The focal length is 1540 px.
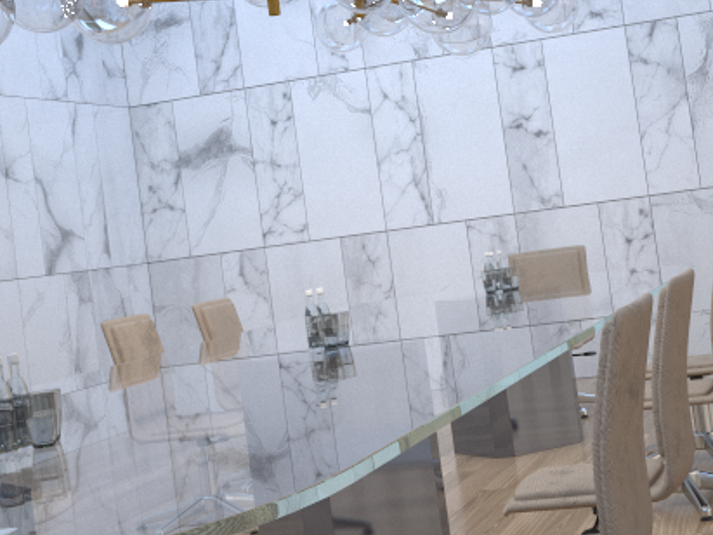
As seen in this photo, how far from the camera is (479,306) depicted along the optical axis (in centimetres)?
701

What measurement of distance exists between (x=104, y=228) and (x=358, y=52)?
2334 mm

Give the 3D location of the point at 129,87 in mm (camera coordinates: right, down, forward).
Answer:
(-1819, -1439, 12283)

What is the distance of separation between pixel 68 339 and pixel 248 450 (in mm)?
8236

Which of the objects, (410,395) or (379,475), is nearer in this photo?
(410,395)

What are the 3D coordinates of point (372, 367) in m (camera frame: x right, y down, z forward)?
(0.05, 0.28, 4.47)

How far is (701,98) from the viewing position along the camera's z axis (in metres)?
10.9

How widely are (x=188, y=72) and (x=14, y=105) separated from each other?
188 centimetres

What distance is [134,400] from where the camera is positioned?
4.45 metres

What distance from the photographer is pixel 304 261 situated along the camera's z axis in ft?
39.1

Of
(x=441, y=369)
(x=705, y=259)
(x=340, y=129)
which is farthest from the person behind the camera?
(x=340, y=129)

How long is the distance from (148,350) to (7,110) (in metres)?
3.85

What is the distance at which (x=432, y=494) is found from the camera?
18.0 feet

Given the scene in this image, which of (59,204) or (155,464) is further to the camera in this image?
(59,204)

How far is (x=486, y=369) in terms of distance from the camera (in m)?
3.94

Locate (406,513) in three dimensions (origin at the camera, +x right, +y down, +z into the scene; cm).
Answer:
(18, 85, 545)

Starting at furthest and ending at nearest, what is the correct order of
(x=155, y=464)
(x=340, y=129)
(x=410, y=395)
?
(x=340, y=129), (x=410, y=395), (x=155, y=464)

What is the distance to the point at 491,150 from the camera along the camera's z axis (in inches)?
449

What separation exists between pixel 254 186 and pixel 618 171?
9.32 feet

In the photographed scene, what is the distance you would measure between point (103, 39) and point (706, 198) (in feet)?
22.0

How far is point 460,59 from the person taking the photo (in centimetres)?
1145

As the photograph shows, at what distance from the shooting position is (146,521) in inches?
90.2

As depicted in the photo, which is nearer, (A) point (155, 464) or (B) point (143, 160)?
(A) point (155, 464)
